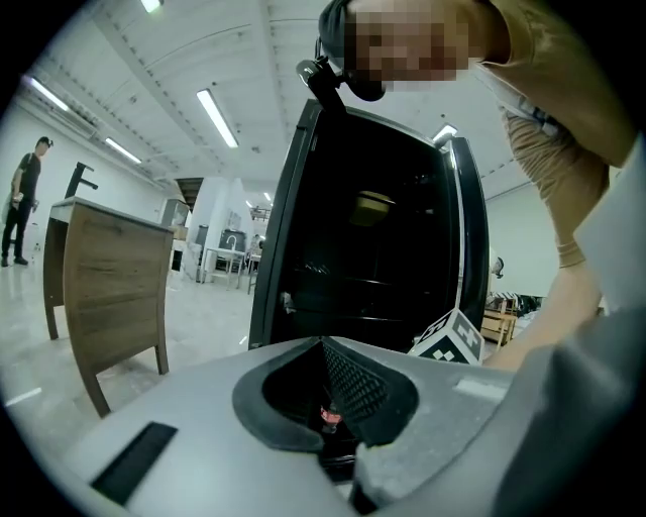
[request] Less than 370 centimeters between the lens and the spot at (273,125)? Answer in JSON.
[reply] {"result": true}
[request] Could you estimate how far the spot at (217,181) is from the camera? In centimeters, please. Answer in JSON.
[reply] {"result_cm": 357.9}
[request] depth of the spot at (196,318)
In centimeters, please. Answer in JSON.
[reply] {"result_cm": 125.8}
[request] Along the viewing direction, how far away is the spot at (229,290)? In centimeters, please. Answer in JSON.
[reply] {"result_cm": 287.7}
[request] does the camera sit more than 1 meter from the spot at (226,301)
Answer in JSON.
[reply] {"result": true}
